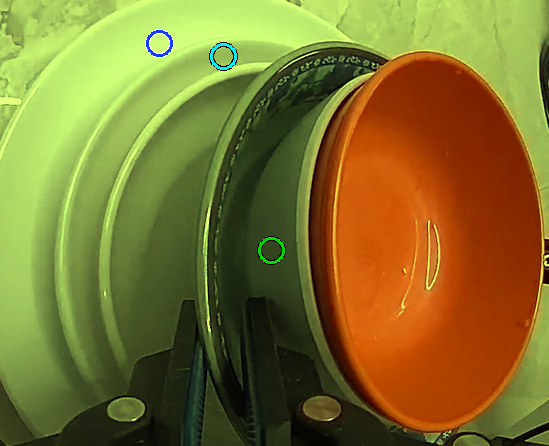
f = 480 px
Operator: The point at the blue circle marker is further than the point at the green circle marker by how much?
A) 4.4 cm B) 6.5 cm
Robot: A
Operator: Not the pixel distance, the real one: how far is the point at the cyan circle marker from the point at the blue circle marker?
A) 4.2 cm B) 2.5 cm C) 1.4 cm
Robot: B
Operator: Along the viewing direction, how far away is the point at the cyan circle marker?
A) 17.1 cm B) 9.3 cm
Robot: A
